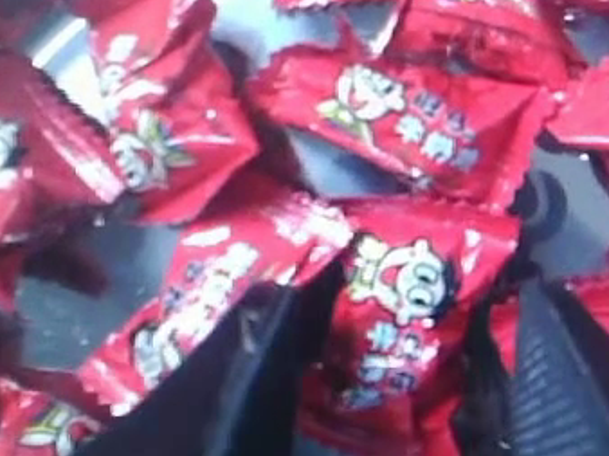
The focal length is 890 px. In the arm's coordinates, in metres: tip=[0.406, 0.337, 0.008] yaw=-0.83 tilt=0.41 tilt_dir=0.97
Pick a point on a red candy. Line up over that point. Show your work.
Red candy: pixel (384, 390)
Where the gripper would land: (413, 339)
Gap right in the image ≈ -0.004 m
Gap up in the image ≈ -0.007 m
Image right, in the arm's axes = (cos(yaw), sin(yaw)) = (cos(-0.83), sin(-0.83)) = (0.675, -0.738)
Image up, in the arm's axes = (-sin(yaw), cos(yaw)) = (0.738, 0.675)
Move = gap right · image right + gap up · image up = -0.004 · (0.675, -0.738) + (-0.007) · (0.738, 0.675) = (-0.008, -0.002) m
Target = tip + move = (0.406, 0.337) + (-0.008, -0.002) = (0.398, 0.335) m
Length of the move = √((-0.008)² + (-0.002)²) = 0.008 m
Lined up to begin with (within 0.02 m)? 0.008 < 0.02, so yes
